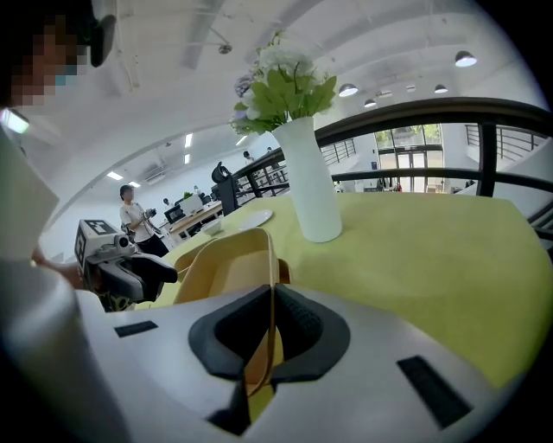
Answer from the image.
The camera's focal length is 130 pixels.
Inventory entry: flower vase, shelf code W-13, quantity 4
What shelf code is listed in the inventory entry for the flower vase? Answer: The shelf code listed is W-13.
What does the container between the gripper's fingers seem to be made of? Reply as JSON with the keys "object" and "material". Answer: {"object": "container", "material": "plastic"}
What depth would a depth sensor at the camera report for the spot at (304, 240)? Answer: Depth: 0.291 m.
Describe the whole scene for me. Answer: A gripper holds the edge of a tan, open container over a table with a yellow-green covering, where a white vase of flowers also stands. A second gripper device is on the left, near a person whose face is pixelated. Behind them is a bright room with a white ceiling, a dark railing, desks and someone standing in the background.
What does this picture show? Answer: It shows a wide-angle view of a gripper grasping a tan container at a table decorated with a vase of flowers, in a bright indoor space.
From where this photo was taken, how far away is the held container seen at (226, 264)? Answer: Depth: 0.172 m.
